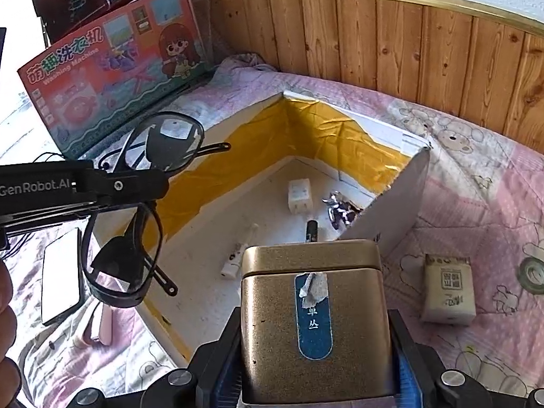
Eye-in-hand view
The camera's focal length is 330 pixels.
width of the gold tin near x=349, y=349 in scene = 4.3 centimetres
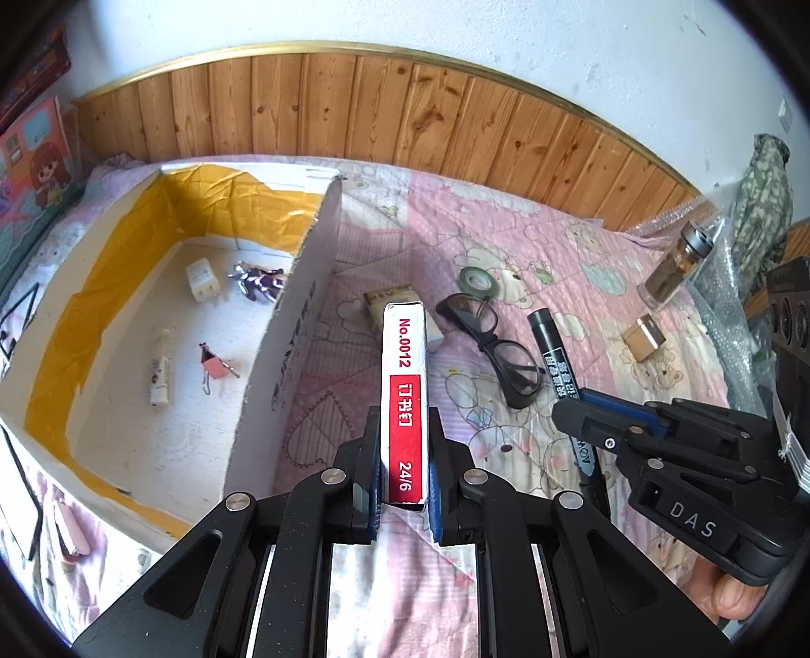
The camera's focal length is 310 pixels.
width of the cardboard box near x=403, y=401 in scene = 1.4 centimetres
